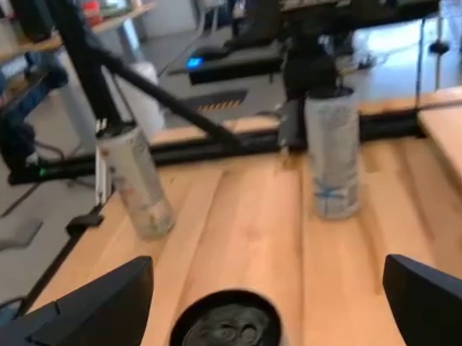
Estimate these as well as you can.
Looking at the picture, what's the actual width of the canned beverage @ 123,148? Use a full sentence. Side to side, the width of the canned beverage @ 123,148 is about 5.6 centimeters.
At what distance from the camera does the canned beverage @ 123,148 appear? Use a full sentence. The canned beverage @ 123,148 appears at a camera distance of 44.0 centimeters.
